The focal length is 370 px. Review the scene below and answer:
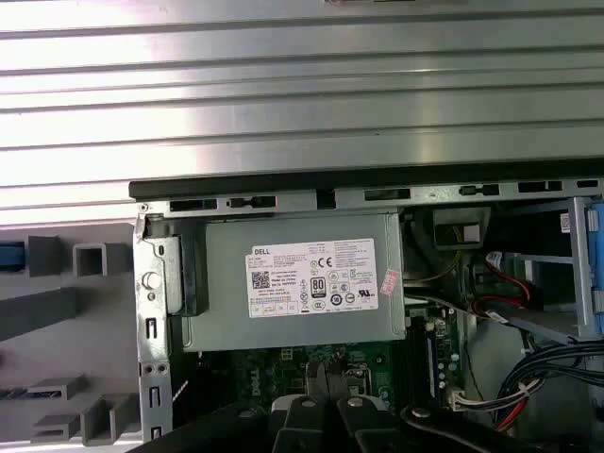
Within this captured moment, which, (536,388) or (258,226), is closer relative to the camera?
(258,226)

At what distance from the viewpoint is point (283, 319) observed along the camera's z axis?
0.726 feet

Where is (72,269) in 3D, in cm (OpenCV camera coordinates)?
(-22.9, 3.9, 36.8)

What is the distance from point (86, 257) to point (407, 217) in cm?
30.6

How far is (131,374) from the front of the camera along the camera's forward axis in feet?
1.201

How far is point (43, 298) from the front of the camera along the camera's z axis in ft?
1.056

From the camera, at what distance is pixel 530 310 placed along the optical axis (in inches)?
11.63

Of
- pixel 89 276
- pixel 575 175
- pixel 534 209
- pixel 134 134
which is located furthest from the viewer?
pixel 134 134

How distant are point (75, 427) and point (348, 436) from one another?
1.196ft

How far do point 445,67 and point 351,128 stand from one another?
0.120 m

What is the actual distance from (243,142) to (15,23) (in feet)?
0.859

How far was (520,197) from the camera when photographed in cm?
21.7

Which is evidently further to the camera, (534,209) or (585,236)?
(534,209)

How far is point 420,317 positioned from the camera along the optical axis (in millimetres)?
359

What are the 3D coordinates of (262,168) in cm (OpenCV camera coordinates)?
(-4.0, -6.3, 38.1)

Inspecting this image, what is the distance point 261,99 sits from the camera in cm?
38.3

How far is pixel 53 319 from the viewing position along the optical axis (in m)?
0.335

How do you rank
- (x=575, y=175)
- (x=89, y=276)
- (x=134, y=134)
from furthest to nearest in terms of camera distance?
(x=134, y=134)
(x=89, y=276)
(x=575, y=175)

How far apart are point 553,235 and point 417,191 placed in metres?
0.110

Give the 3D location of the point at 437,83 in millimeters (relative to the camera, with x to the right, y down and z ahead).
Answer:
(141, -154, 387)

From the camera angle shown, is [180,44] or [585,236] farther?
[180,44]

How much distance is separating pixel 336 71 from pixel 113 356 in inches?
14.37

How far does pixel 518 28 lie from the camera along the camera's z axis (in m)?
0.390
